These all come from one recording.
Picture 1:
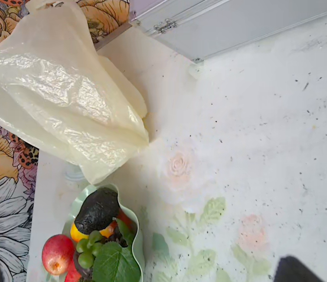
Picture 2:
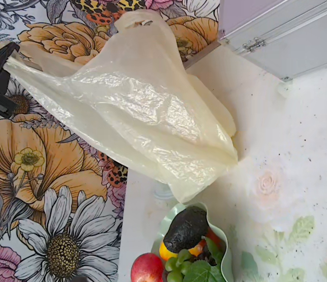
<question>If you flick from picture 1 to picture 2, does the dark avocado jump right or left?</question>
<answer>right</answer>
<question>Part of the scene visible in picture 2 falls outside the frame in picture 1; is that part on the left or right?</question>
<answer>left</answer>
